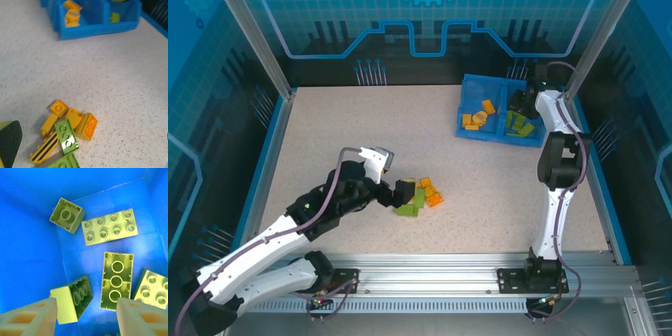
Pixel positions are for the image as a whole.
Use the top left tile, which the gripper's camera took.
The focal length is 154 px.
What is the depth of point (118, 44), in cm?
55.0
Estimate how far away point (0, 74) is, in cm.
36.3
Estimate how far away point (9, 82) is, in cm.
35.8
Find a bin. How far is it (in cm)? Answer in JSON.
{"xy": [96, 30], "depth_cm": 49.7}
